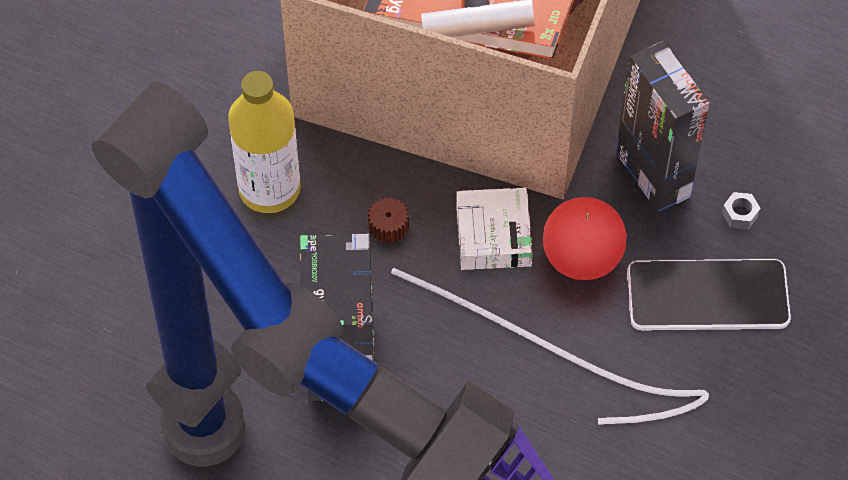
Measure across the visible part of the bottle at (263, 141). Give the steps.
Actual span ≈ 6.2 cm
Endpoints: (232, 145), (295, 138)
Apparent span = √((295 − 232)² + (145 − 138)²) = 63 px
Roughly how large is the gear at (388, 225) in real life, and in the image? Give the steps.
Actual span ≈ 4.4 cm
Endpoints: (388, 199), (388, 242)
Apparent span = 242 − 199 = 43 px
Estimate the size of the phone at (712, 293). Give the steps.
Actual span ≈ 15.8 cm
Endpoints: (629, 295), (787, 293)
Apparent span = √((787 − 629)² + (295 − 293)²) = 158 px
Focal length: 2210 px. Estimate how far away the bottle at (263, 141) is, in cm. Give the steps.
Depth = focal length × actual span ÷ apparent span = 2210 × 6.2 ÷ 63 = 217.5 cm
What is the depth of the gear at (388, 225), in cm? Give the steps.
Depth = focal length × actual span ÷ apparent span = 2210 × 4.4 ÷ 43 = 226.1 cm
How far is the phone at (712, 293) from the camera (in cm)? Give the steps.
Depth = focal length × actual span ÷ apparent span = 2210 × 15.8 ÷ 158 = 221.0 cm
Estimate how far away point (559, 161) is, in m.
2.21
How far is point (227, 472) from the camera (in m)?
2.12
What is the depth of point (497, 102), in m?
2.16
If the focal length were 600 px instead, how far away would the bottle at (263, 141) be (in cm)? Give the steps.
Depth = focal length × actual span ÷ apparent span = 600 × 6.2 ÷ 63 = 59.0 cm
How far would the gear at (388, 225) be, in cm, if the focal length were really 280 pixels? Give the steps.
Depth = focal length × actual span ÷ apparent span = 280 × 4.4 ÷ 43 = 28.7 cm
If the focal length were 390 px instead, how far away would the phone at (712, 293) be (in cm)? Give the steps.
Depth = focal length × actual span ÷ apparent span = 390 × 15.8 ÷ 158 = 39.0 cm
